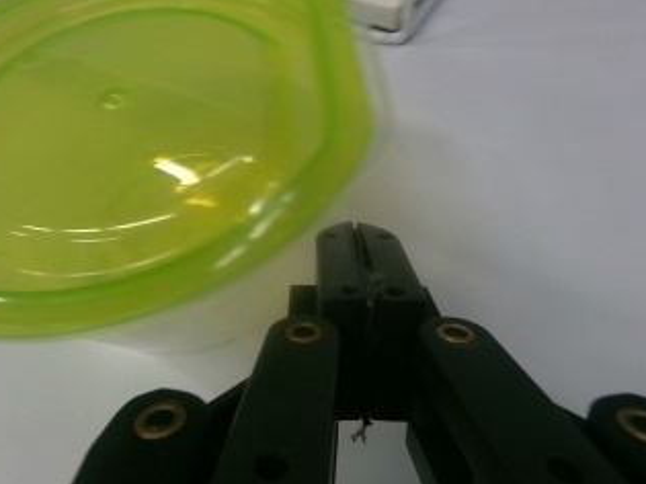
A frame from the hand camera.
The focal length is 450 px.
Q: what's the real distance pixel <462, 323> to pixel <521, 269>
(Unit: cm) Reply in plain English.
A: In the real scene, pixel <462, 323> and pixel <521, 269> are separated by 6.5 cm, point to point.
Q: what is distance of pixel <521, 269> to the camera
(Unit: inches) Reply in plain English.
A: Pixel <521, 269> is at a depth of 5.1 in.
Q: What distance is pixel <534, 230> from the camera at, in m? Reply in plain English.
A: Pixel <534, 230> sits 0.136 m from the camera.
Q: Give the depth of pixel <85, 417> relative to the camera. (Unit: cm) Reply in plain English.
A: Pixel <85, 417> has a depth from the camera of 11.6 cm.
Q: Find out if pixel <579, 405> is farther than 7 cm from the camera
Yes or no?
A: Yes.
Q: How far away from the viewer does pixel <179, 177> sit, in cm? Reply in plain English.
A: Pixel <179, 177> sits 14.3 cm from the camera.
